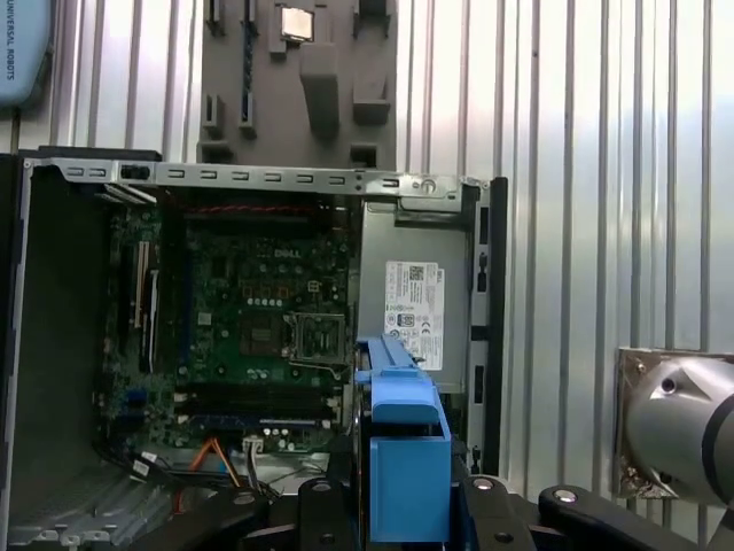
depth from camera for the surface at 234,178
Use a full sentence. The surface at 234,178 appears at a camera distance of 31.2 cm.
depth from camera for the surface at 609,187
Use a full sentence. The surface at 609,187 appears at a camera distance of 50.4 cm.
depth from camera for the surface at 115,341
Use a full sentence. The surface at 115,341 appears at a camera distance of 45.7 cm.
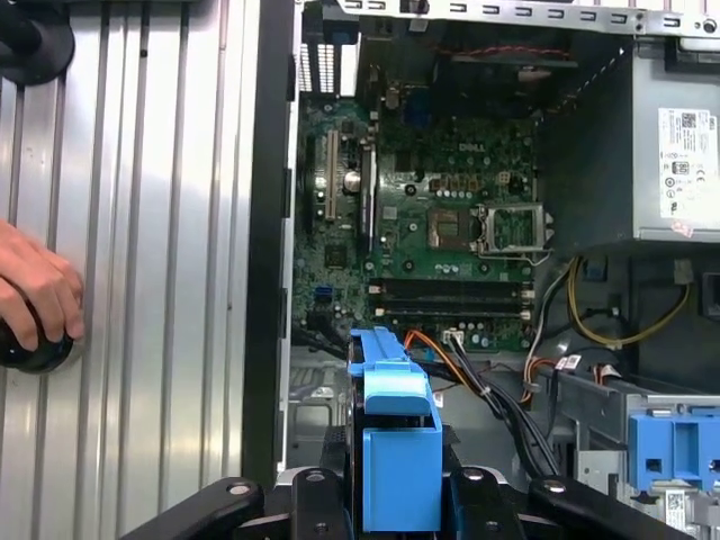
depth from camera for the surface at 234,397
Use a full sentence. The surface at 234,397 appears at a camera distance of 43.9 cm.
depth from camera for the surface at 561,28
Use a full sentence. The surface at 561,28 appears at a camera distance of 29.4 cm.
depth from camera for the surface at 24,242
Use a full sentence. The surface at 24,242 appears at a camera distance of 40.8 cm.
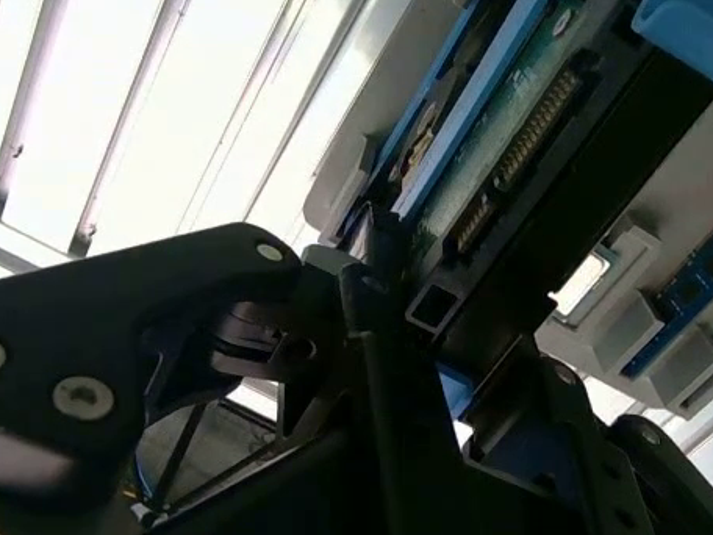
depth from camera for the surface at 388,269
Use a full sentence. The surface at 388,269 appears at a camera distance of 13.0 cm.
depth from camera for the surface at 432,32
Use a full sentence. The surface at 432,32 appears at a camera distance of 23.3 cm.
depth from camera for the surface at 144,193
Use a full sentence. The surface at 144,193 appears at a camera distance of 28.3 cm.
